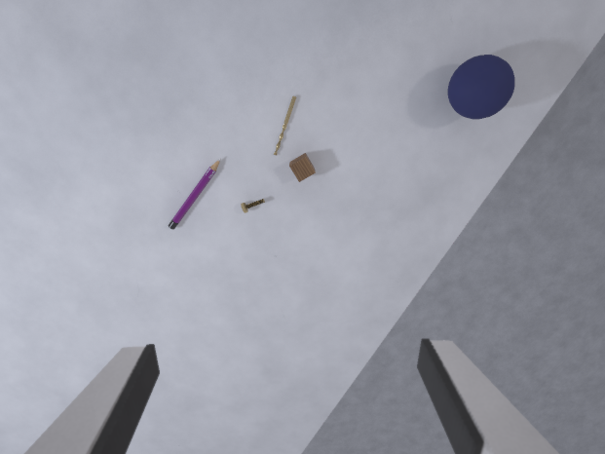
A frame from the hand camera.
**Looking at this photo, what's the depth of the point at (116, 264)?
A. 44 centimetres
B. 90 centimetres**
A

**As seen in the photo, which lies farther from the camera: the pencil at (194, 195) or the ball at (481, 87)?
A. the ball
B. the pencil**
B

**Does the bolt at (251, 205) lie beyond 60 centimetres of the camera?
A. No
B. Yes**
A

